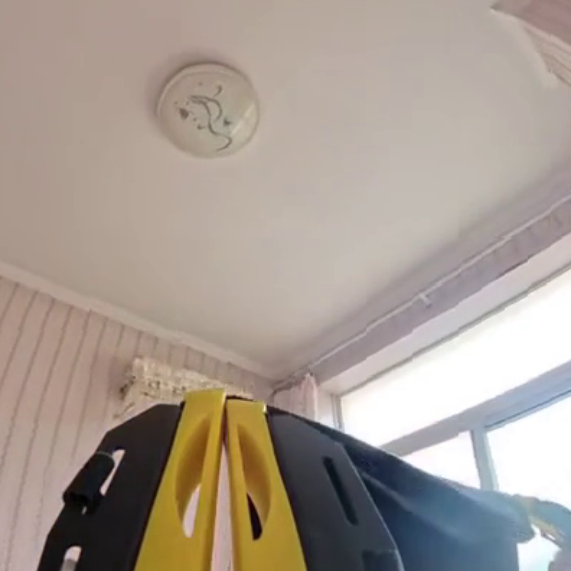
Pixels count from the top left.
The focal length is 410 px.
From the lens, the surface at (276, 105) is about 188.2 cm away.
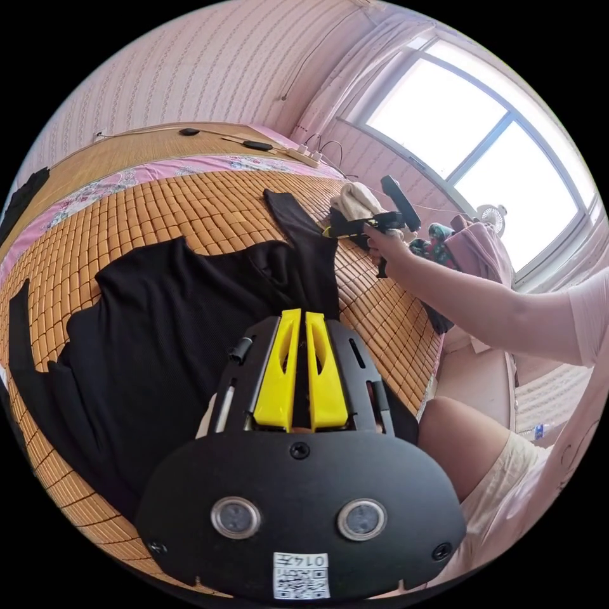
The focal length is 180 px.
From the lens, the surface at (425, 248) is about 57.5 cm away.
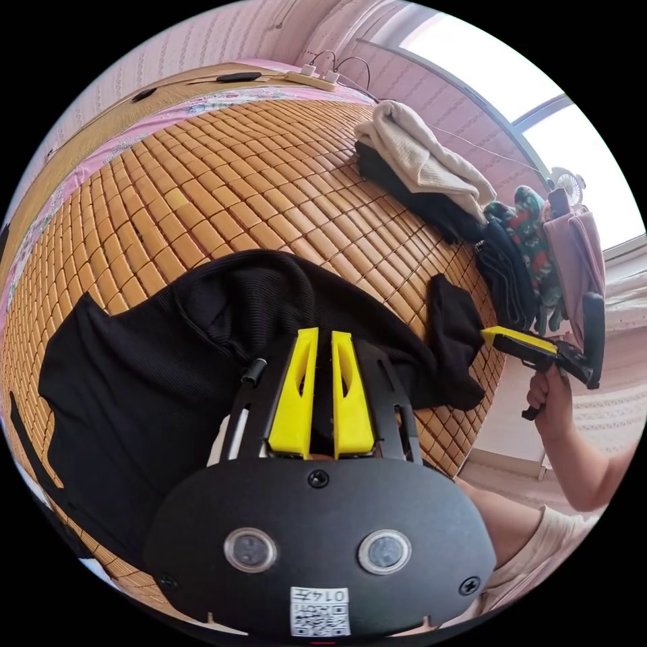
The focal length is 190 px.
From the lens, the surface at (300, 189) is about 23.8 cm away.
